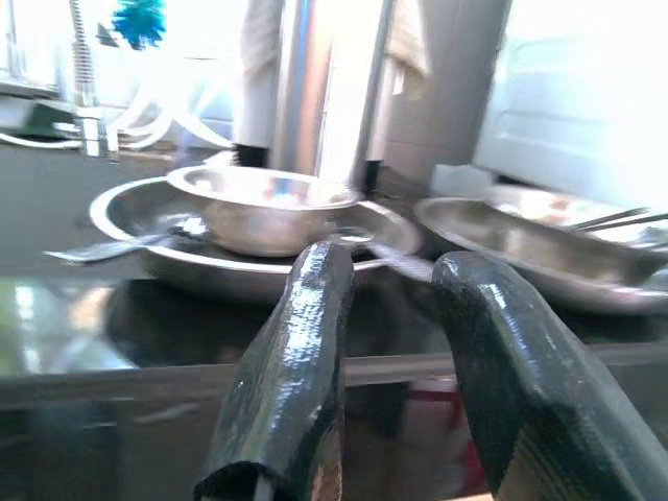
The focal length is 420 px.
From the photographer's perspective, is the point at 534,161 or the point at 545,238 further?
the point at 534,161

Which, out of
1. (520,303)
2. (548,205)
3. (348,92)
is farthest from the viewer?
(348,92)

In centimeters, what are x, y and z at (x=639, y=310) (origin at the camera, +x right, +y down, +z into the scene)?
(18.3, 4.1, 25.4)

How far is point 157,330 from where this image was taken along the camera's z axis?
0.584 feet

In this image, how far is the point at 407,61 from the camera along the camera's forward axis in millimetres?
558

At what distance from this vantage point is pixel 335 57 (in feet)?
1.384

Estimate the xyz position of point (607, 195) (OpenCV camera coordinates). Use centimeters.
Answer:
(27.6, -4.7, 42.9)

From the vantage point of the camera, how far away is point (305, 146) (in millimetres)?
445

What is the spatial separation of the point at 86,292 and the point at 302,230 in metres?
0.117

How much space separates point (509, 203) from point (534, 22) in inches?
12.83

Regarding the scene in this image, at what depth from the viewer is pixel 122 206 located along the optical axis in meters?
0.239

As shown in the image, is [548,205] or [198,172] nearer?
[198,172]

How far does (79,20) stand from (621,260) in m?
0.534

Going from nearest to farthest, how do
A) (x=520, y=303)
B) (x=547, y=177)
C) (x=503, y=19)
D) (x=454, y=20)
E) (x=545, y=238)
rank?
(x=520, y=303) < (x=545, y=238) < (x=547, y=177) < (x=503, y=19) < (x=454, y=20)

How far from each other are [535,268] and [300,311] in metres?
0.220

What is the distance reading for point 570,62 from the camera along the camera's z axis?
0.486 meters

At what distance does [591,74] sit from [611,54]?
2.4 cm

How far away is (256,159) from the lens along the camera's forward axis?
1.807 ft

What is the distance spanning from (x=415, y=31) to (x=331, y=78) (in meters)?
0.199

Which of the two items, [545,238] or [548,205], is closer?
[545,238]

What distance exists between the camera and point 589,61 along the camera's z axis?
46.2 cm

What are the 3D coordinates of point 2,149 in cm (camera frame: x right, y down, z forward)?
(-37.2, -10.3, 47.4)

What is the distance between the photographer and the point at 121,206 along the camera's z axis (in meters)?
0.239
